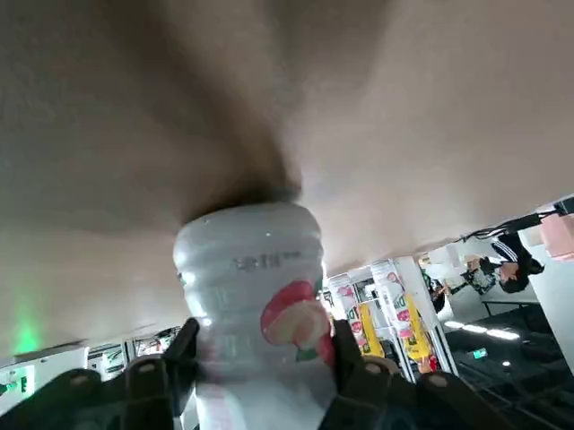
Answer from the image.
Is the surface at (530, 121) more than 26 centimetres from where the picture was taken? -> Nope.
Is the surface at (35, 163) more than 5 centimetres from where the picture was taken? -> Yep.
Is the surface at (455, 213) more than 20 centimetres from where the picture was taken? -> Yep.
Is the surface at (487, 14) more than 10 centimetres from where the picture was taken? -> Nope.
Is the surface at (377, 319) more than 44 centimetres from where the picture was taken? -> Yep.
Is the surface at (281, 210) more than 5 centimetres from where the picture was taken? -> Yep.
